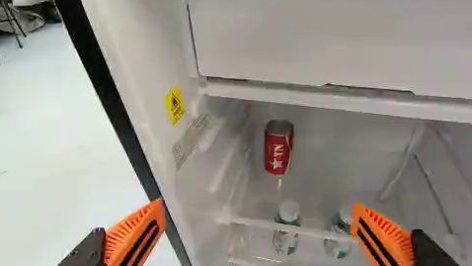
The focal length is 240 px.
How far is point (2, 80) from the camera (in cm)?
173.4
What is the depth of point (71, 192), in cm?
92.2
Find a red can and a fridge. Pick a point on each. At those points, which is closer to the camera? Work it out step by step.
Red can: pixel (278, 130), depth ≈ 44.0 cm
Fridge: pixel (400, 35), depth ≈ 18.2 cm
Compare the depths: 18.2 < 44.0
Answer: fridge
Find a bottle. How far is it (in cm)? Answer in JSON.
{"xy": [336, 248], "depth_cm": 50.8}
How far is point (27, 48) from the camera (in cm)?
231.0
